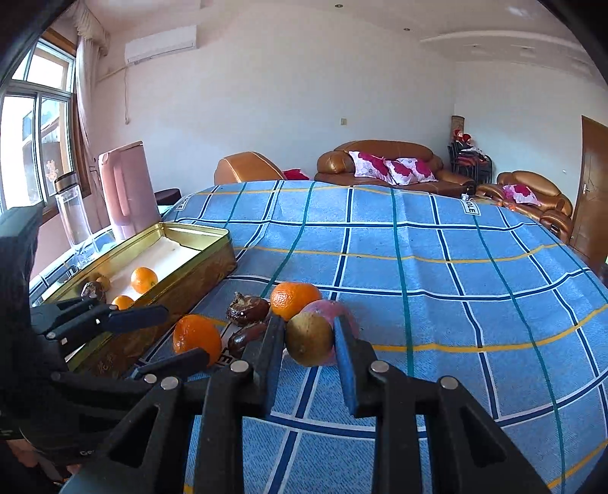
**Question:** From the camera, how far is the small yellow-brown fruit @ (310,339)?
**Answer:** Its depth is about 4in.

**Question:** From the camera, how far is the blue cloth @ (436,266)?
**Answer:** Its depth is about 11in.

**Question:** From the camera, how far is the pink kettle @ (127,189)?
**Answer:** Its depth is about 15in.

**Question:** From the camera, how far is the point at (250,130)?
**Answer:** Its depth is about 87in.

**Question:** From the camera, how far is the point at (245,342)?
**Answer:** Its depth is about 7in.

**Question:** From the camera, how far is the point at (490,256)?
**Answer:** Its depth is about 11in.

